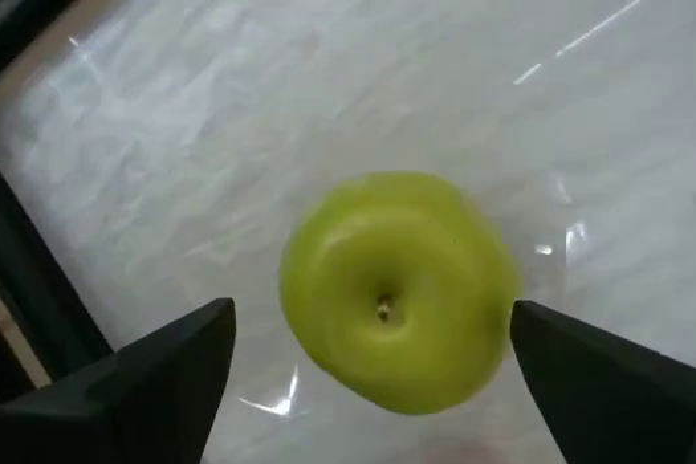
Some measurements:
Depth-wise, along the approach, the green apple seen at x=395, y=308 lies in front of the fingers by 1.1 inches.
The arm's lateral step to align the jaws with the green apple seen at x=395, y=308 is 0.4 inches right.
